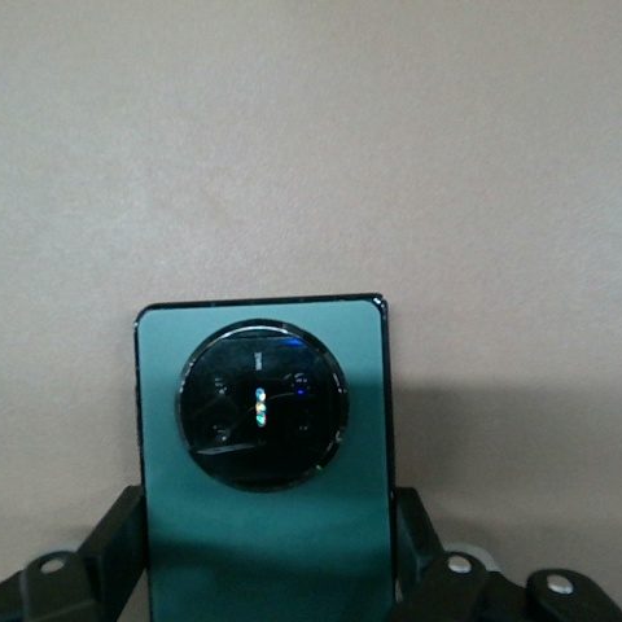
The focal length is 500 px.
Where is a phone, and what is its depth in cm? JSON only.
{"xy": [264, 421], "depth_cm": 12.8}
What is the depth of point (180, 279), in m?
0.151
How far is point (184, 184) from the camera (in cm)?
15.1
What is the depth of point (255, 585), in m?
0.132
